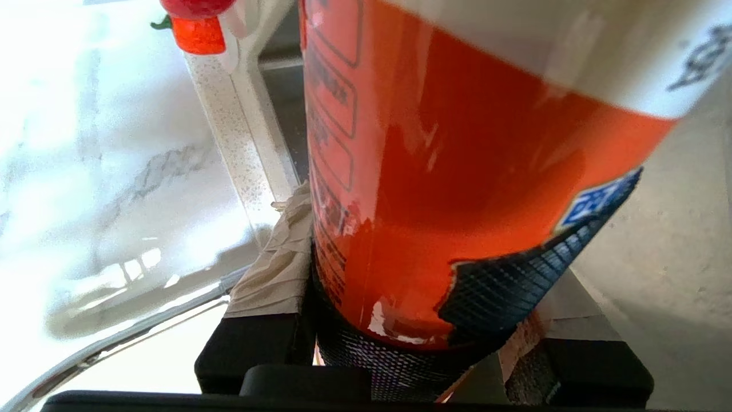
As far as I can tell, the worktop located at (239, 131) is 492 millimetres from the camera.
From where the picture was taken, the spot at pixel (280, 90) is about 419 millimetres away.
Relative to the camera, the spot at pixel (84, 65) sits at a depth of 419 millimetres.
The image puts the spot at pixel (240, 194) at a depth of 500 millimetres.
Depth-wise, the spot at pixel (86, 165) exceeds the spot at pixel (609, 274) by 60 millimetres.
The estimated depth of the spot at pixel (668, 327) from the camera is 333 millimetres.
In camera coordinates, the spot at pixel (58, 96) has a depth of 411 millimetres.
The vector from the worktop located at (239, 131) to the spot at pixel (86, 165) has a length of 177 millimetres.
